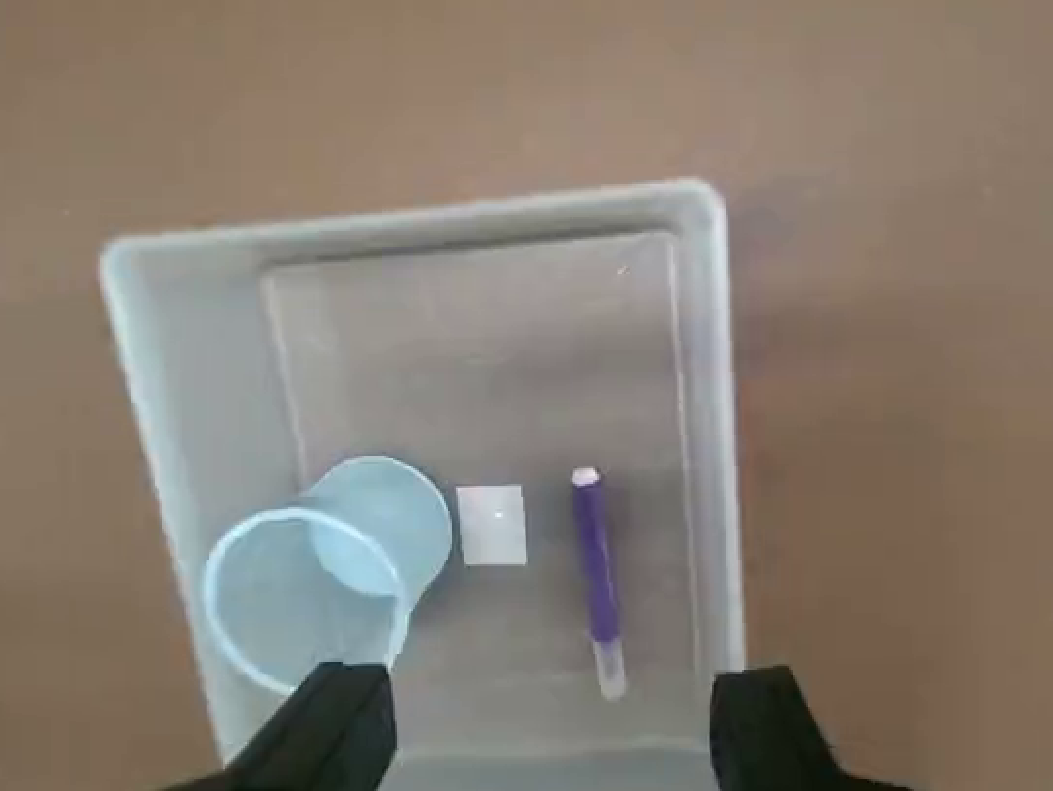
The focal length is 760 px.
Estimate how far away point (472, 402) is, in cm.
40.1
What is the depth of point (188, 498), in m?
0.328
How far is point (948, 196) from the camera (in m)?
0.368
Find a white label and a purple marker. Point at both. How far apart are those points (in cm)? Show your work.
White label: at (490, 511), depth ≈ 41.6 cm
Purple marker: at (590, 488), depth ≈ 40.5 cm
Offset across the image ≈ 5.7 cm
Depth offset = 41.6 − 40.5 = 1.1 cm
Total distance = √(offset across the image² + depth offset²) = √(5.7² + 1.1²) = 5.8 cm
